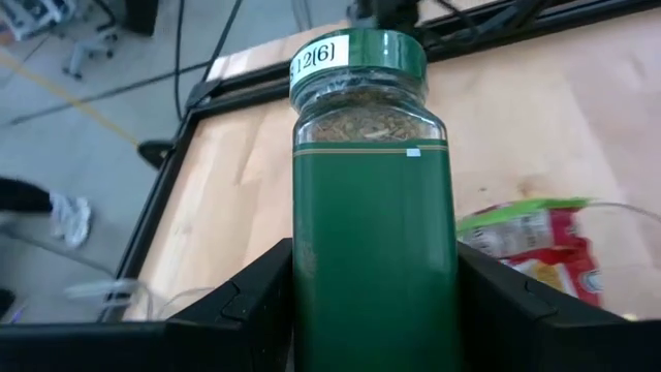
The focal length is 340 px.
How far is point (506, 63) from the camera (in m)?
0.412
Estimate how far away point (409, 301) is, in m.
0.075
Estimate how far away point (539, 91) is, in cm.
37.3
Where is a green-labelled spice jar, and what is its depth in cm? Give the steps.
Location: (372, 207)
Edges: (293, 203), (451, 198)
Apparent span = √((451 − 293)² + (203 − 198)²) = 158 px
Physical span ≈ 3.9 cm
Depth = focal length × physical span / apparent span = 340 × 3.9 / 158 = 8.4 cm
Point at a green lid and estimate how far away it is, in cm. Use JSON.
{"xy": [356, 62], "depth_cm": 8.5}
